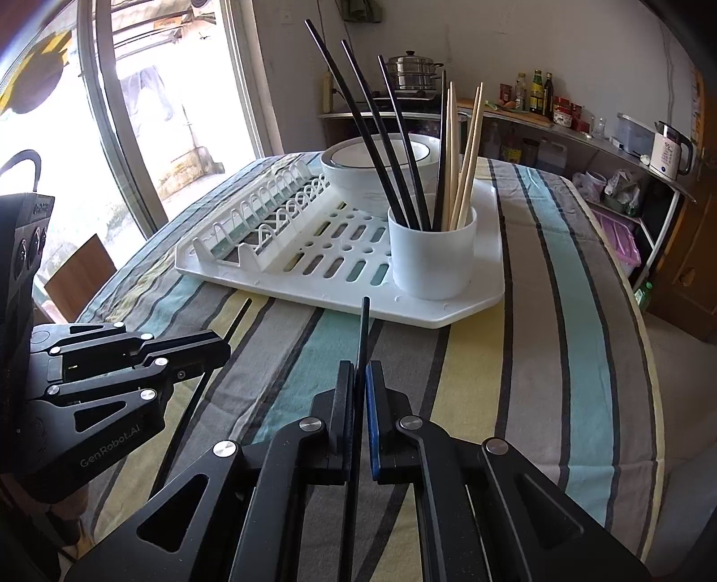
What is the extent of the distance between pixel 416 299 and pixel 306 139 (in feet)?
3.885

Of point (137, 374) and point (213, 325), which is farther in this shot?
point (213, 325)

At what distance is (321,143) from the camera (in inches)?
45.83

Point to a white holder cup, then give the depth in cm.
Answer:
[433,255], 16.0 cm

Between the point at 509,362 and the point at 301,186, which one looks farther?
the point at 301,186

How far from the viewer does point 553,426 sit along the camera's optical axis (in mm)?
120

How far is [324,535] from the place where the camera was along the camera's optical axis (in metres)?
0.105

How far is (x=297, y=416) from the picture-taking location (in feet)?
0.498

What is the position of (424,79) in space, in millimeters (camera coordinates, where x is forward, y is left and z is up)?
(824, -273, 891)

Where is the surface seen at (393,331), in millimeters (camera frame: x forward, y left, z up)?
(185, -25, -21)

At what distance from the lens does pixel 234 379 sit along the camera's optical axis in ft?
0.567

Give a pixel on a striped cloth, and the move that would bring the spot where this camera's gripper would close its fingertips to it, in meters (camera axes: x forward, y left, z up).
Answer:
[560,358], offset (0.020, -0.140, -0.003)

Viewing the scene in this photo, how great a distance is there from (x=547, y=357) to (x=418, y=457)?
0.469ft

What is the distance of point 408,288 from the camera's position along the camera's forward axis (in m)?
0.190

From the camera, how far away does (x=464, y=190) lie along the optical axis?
0.546 feet

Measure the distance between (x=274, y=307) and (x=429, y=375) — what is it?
0.129m

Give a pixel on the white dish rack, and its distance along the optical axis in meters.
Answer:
(448, 314), 0.170 meters

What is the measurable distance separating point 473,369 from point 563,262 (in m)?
0.159

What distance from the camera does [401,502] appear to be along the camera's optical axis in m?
0.111

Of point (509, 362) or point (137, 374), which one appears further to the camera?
point (509, 362)
